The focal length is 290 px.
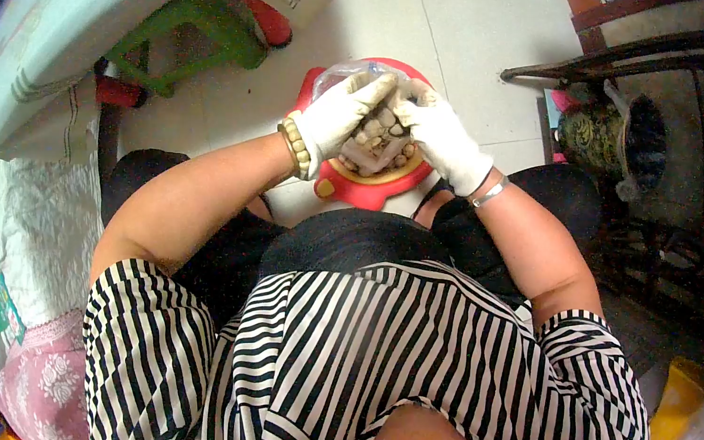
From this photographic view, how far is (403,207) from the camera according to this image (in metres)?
0.699

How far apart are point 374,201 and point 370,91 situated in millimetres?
336

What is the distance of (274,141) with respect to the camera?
0.283 m

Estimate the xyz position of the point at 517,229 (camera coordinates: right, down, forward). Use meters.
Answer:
(0.188, 0.008, 0.290)

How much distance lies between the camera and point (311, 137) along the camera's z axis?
293 mm

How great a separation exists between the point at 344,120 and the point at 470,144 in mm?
142

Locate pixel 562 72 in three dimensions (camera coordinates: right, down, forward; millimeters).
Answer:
(525, -396, 525)

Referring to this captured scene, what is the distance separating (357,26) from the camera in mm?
611

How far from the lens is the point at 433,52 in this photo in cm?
63.8

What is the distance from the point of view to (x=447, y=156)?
0.989 feet

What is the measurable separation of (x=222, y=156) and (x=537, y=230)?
13.52 inches

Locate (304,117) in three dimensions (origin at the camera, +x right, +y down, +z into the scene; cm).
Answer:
(-5.4, -11.2, 30.1)

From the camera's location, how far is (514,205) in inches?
11.61

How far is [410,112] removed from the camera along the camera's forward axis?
309mm

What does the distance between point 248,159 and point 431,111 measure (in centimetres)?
20.5

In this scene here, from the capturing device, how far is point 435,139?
0.987 feet
